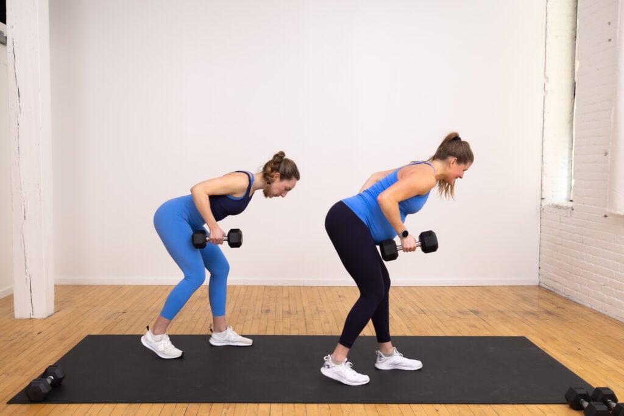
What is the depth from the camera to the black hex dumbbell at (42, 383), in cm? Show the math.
Edge pixels: (60, 367), (28, 400)
Physical span across the line of sight: about 19.2 cm
Apparent span = sqrt((60 - 28)^2 + (400 - 367)^2) = 46 px
Focal length: about 560 px
Distance from the camera = focal length * physical span / apparent span = 560 * 19.2 / 46 = 233.7 cm
